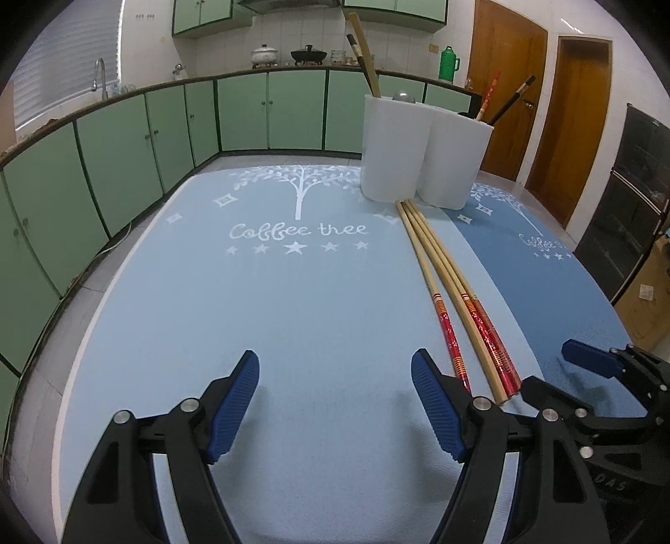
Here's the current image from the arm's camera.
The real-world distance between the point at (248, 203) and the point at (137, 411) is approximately 23.3 centimetres.
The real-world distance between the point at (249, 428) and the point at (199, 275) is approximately 12.6 centimetres.
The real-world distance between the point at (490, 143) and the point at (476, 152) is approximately 262.1 centimetres.
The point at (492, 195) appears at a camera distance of 35.3 centimetres.
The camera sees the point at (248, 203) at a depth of 26.6 centimetres.
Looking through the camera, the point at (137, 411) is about 10.3 centimetres away.
